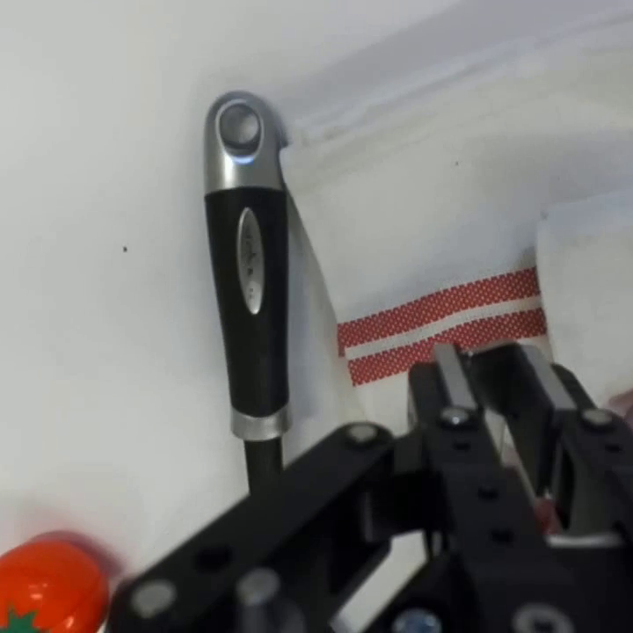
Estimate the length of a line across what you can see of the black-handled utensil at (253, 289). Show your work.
Actual size ≈ 2.5 cm
Edge pixels: (217, 291), (287, 289)
Size in the image = √((287 − 217)² + (291 − 289)²) = 70 px
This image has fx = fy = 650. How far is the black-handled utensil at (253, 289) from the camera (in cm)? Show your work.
Distance = focal length × actual size ÷ size in the image = 650 × 2.5 ÷ 70 = 23.2 cm
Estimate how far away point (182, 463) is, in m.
0.295
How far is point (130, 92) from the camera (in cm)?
23.2
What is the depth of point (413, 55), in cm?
22.4
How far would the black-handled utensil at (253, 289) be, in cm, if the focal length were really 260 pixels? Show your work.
Distance = focal length × actual size ÷ size in the image = 260 × 2.5 ÷ 70 = 9.3 cm
